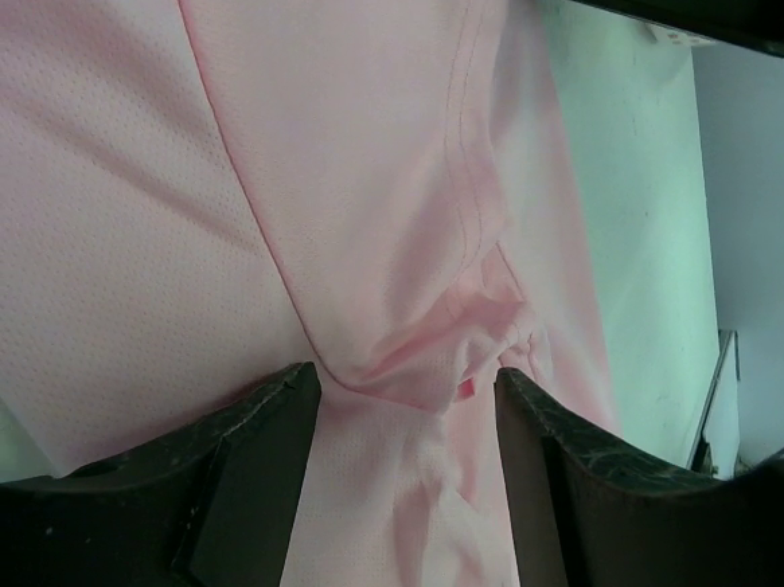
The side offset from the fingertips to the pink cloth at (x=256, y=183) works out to 3.5 centimetres left.
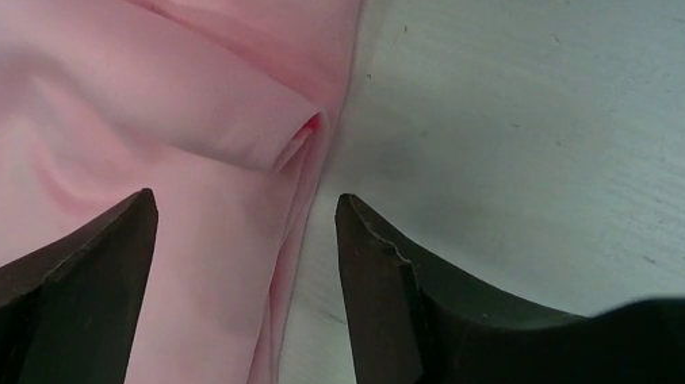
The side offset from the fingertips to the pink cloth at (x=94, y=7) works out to 4.7 centimetres left.
